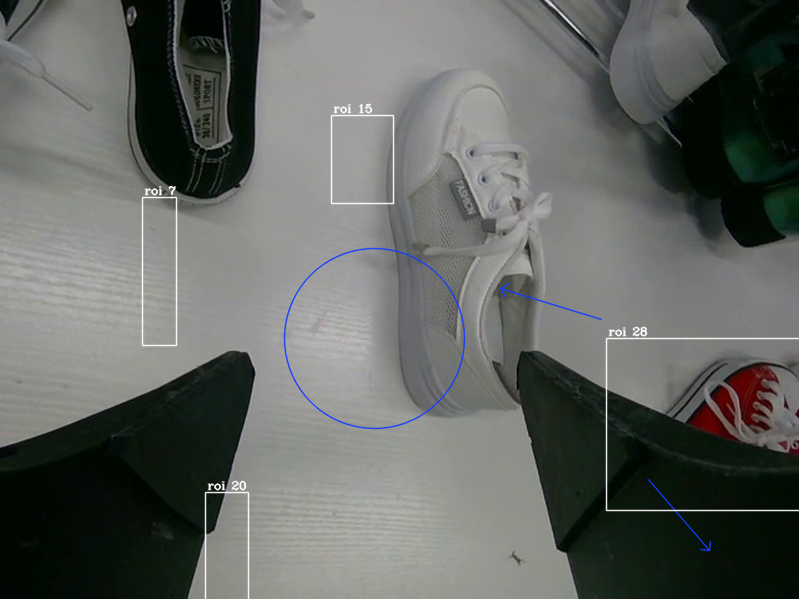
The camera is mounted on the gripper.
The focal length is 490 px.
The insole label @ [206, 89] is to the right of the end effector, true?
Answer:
no
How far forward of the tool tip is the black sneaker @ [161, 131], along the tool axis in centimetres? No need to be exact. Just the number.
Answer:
12
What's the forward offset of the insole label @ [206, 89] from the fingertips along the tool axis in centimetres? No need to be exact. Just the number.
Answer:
15
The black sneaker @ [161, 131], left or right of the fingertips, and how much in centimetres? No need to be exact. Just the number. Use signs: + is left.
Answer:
+11
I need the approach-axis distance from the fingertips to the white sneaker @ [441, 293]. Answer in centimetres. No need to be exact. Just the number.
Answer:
11
